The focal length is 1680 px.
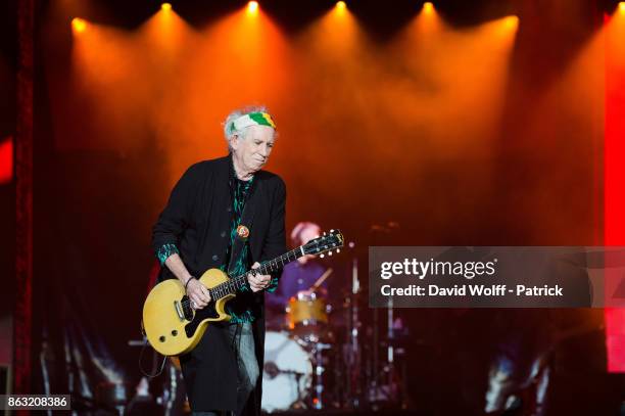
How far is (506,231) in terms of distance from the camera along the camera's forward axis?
60.4ft

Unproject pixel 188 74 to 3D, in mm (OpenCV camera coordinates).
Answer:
(-1343, -1448, 18203)

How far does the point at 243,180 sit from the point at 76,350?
913cm

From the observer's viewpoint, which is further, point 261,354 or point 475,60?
point 475,60

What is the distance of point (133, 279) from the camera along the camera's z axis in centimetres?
1808

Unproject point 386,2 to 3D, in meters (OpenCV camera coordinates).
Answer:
(0.80, -2.22, 18.16)

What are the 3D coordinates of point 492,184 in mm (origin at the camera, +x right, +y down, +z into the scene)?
(1971, -257, 18391)

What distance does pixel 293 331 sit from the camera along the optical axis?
701 inches

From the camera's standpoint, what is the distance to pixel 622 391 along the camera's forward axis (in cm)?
1530

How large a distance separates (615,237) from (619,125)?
3.78 ft

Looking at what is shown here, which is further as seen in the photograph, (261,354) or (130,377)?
(130,377)

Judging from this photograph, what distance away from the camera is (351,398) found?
17.8 m

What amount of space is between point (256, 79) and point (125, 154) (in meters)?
1.65

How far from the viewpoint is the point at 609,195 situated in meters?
17.3

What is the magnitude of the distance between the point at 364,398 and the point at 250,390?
9103mm

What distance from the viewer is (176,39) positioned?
18047 mm

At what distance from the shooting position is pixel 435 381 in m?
18.3

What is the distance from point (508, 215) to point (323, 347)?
2.50 metres

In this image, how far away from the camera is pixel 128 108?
717 inches

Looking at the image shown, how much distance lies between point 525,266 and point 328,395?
4.38 m

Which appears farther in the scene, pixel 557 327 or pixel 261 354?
pixel 557 327
